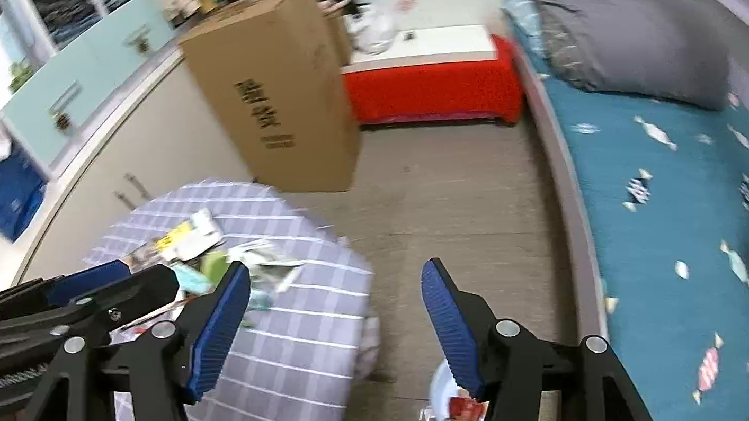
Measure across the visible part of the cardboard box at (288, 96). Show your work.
Real size ~ 51.9 cm
Opposite edges: (219, 119), (341, 79)
Size in the image = sqrt((341 - 219)**2 + (119 - 79)**2) = 128 px
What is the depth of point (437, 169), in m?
1.360
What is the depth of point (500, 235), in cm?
106.8
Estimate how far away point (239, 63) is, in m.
1.023
